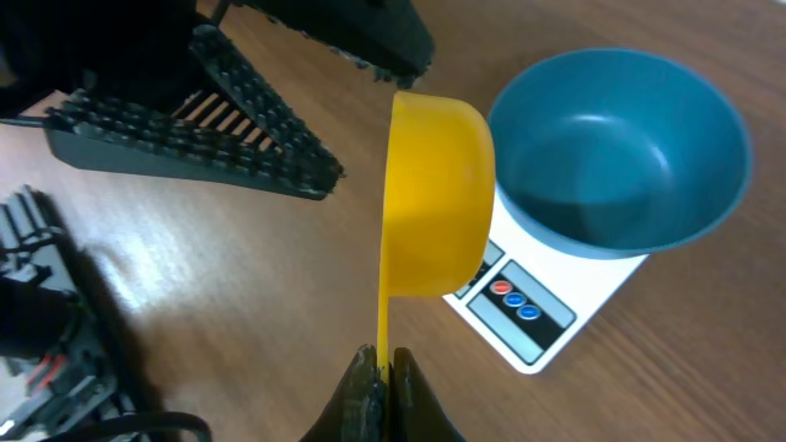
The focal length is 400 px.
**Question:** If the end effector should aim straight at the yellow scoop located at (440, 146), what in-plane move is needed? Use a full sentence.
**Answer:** Along its own axes, the gripper should go toward the yellow scoop located at (440, 146) by 1.2 cm right and 4.7 cm up.

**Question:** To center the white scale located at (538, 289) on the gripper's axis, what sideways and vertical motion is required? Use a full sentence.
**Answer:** To center the white scale located at (538, 289) on the tool axis, the gripper moves 12.0 cm right and 11.4 cm down.

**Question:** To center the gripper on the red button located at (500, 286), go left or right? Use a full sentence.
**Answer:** For alignment with the red button located at (500, 286), the direction of travel is right.

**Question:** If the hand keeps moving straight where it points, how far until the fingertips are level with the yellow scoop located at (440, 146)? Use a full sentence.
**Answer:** Along the tool axis, the yellow scoop located at (440, 146) sits beyond the tool tip by 2.5 cm.

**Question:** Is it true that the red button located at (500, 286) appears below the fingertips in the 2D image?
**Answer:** No.

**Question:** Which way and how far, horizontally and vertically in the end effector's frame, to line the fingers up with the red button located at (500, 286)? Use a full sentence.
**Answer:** To line the gripper up with the red button located at (500, 286) in its own frame, it should move 9.1 cm right and 11.6 cm down.

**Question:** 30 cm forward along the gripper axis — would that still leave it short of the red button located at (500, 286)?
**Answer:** no

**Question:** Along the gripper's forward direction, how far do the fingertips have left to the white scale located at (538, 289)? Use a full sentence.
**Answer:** In the pointing direction, the distance still to close between the jaws and the white scale located at (538, 289) is 20.0 cm.

